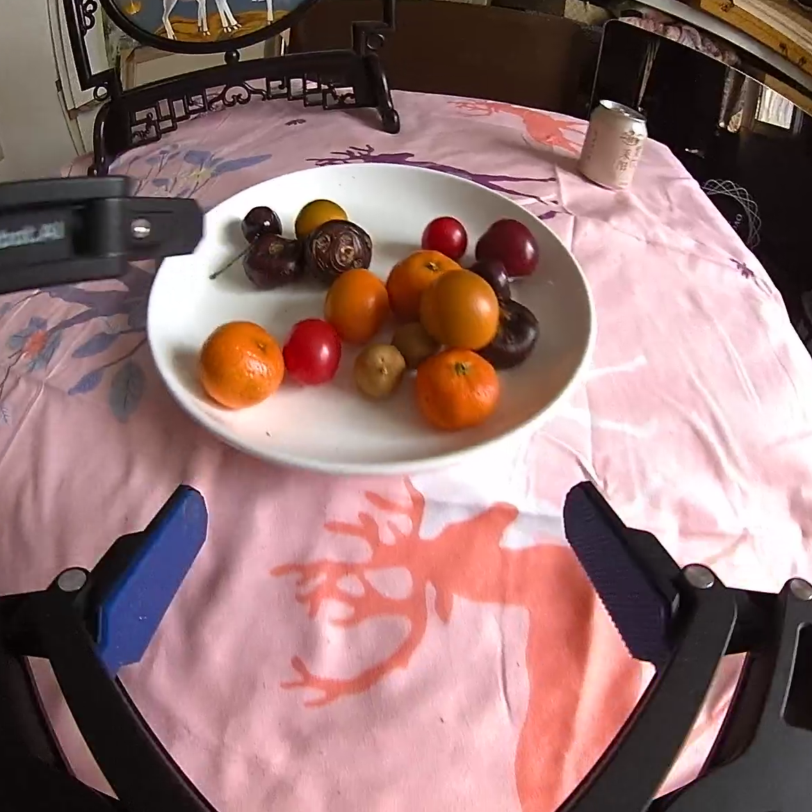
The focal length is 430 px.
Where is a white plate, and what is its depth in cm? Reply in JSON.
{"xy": [326, 427], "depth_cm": 20.0}
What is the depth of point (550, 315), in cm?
23.6
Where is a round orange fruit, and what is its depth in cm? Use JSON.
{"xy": [241, 368], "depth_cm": 17.7}
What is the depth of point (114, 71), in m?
0.356
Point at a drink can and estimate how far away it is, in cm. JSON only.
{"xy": [616, 133], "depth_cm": 34.4}
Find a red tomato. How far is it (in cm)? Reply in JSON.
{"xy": [311, 352], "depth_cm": 19.8}
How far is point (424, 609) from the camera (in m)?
0.155
